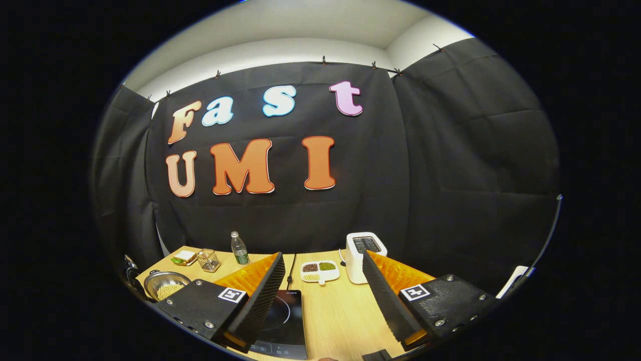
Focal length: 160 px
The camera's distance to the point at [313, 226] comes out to seventy-eight centimetres.
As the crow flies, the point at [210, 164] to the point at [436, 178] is one hundred eleven centimetres.
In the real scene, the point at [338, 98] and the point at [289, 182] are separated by fifty-four centimetres, point to point.
